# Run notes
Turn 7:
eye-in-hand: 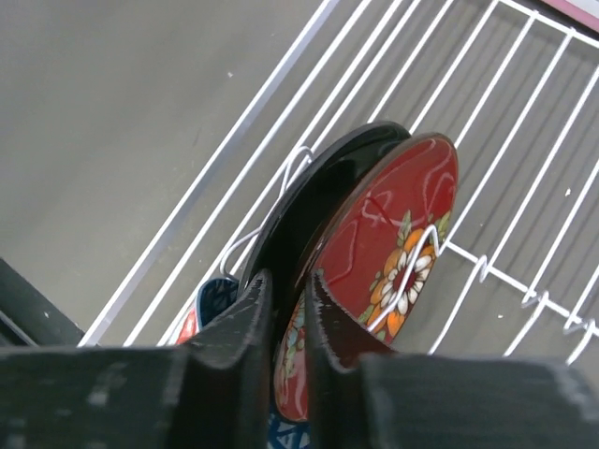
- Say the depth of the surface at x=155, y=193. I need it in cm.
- About 28.5 cm.
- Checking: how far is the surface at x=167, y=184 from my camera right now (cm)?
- About 28.5 cm.
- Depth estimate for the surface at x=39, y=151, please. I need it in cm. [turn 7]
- About 29.7 cm.
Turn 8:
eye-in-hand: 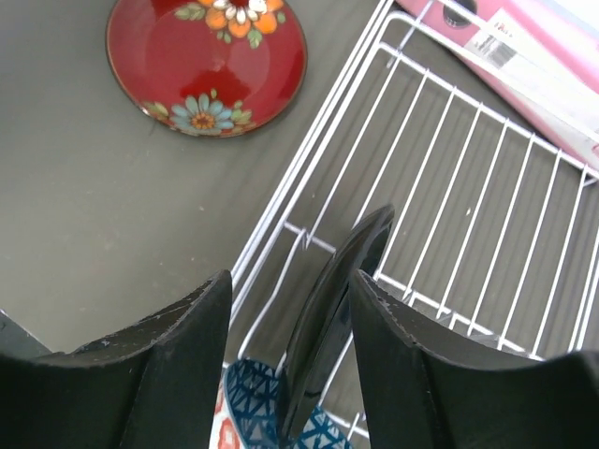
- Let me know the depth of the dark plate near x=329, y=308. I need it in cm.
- About 17.8 cm.
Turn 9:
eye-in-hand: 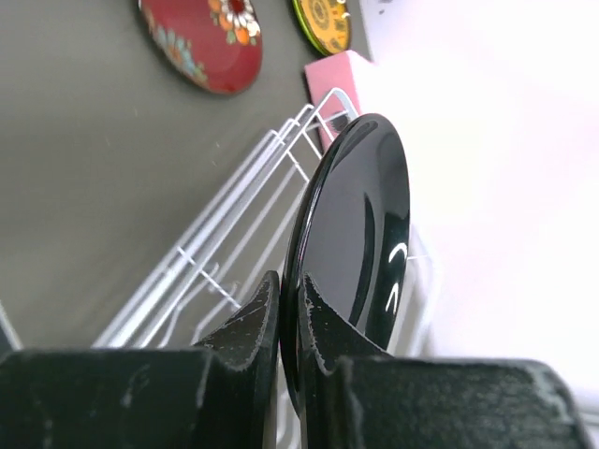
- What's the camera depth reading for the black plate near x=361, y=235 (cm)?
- About 20.9 cm.
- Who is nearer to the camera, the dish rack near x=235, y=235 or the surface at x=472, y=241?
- The dish rack near x=235, y=235.
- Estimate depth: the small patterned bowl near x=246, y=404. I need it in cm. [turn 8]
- About 19.9 cm.
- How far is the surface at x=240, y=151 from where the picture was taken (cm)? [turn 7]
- About 28.6 cm.
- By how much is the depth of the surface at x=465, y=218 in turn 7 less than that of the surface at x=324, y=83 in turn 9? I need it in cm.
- 24.2 cm.
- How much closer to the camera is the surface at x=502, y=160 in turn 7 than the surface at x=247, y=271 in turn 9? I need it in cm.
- 13.4 cm.
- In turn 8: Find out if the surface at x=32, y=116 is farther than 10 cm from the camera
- Yes.
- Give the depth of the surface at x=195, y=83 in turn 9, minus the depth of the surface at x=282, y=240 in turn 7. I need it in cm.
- 21.5 cm.
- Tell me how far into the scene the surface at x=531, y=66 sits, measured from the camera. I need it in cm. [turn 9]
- About 60.4 cm.
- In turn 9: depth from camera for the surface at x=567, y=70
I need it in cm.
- About 58.2 cm.
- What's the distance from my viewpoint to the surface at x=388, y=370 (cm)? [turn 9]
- About 3.3 cm.
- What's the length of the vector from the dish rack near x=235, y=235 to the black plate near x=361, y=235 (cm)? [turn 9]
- About 21.3 cm.
